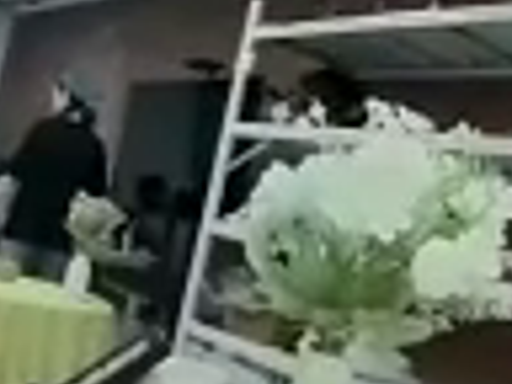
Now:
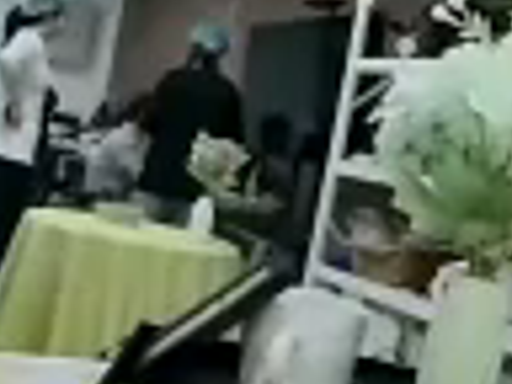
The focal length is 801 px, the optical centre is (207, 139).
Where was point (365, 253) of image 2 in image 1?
[237, 311]
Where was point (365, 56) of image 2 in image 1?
[241, 119]
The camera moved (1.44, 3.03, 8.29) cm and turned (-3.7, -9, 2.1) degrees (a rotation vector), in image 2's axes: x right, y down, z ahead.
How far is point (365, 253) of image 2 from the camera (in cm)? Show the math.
In image 1: (237, 311)
Lens distortion: small
Without the rotation = (237, 311) rotated by (3.7, 9, -2.1) degrees = (369, 257)
Disparity in x = 369 − 365 = 4 px, too small to triangulate
Estimated depth ≈ 294.9 cm
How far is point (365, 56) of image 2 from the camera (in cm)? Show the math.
In image 1: (241, 119)
Lens distortion: small
Without the rotation = (241, 119) rotated by (3.7, 9, -2.1) degrees = (368, 62)
Disparity in y = 62 − 56 = 6 px, too small to triangulate
Estimated depth ≈ 318.9 cm
